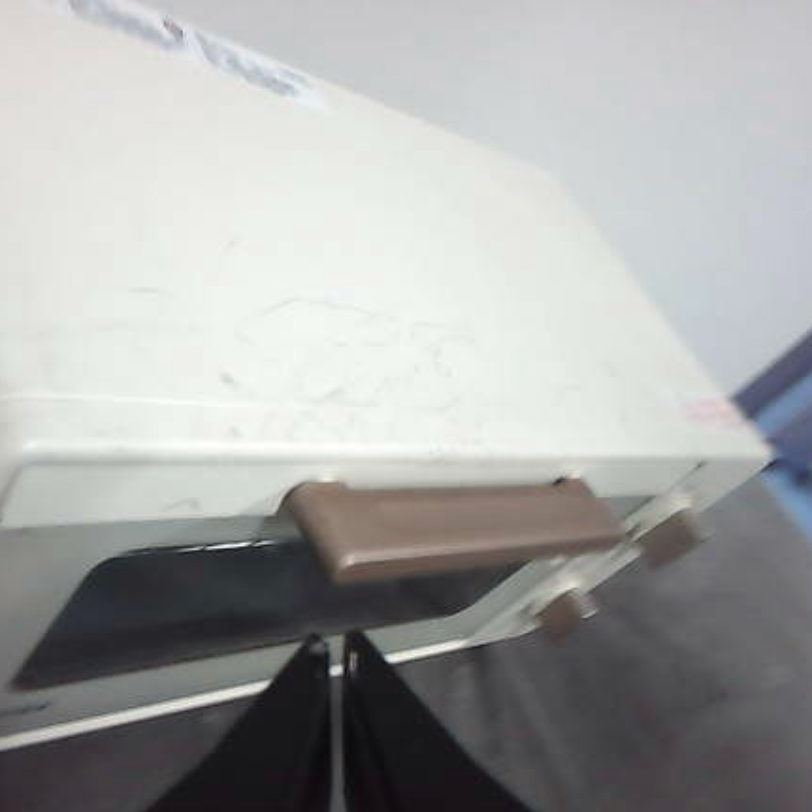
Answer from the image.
Does the TCP fall short of the oven at <210, 285> after 60 millimetres along its heading? Answer: Yes
Determine whether the gripper is lined up with the beige handle at <449, 528> to a tolerance of 20 millimetres. Answer: No
find the forward offset of the beige handle at <449, 528> from the fingertips along the gripper's axis
I need it in mm. Number only. Answer: 109
How much should the claw move across and up or down to aim at the oven at <210, 285> (mm)? Answer: left by 35, up by 33
